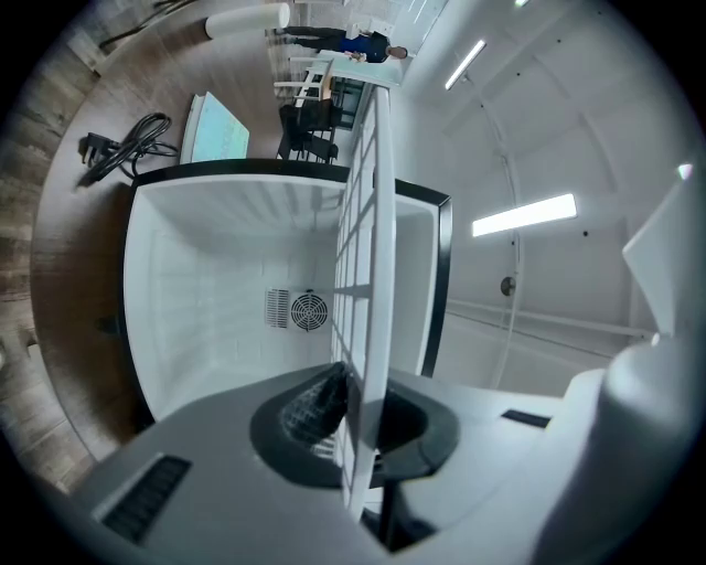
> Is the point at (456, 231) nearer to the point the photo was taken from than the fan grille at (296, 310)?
No.
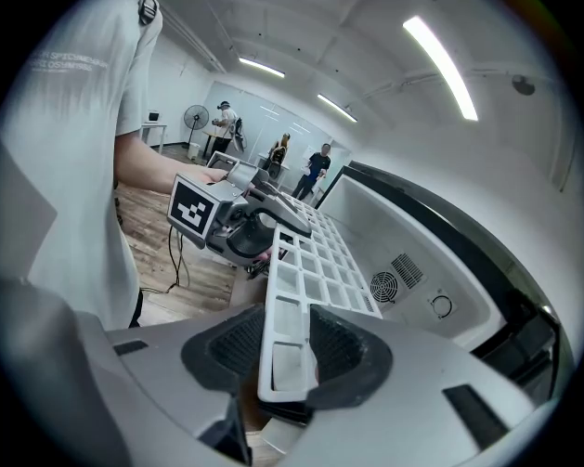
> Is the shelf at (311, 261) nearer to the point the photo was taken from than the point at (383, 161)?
Yes.
